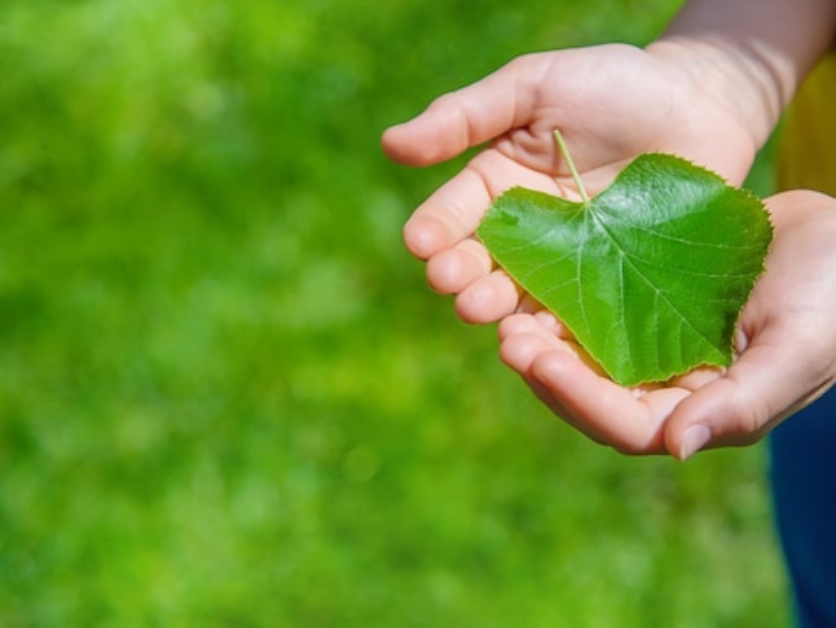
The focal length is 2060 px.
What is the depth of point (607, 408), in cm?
57.4
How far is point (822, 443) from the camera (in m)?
0.756
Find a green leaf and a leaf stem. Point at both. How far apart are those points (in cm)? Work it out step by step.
Green leaf: at (637, 263), depth ≈ 66.1 cm
Leaf stem: at (570, 164), depth ≈ 65.8 cm
Offset across the image ≈ 3.8 cm
Depth offset = 66.1 − 65.8 = 0.3 cm
Straight-line distance = √(offset across the image² + depth offset²) = √(3.8² + 0.3²) = 3.8 cm
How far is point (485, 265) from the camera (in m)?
0.640
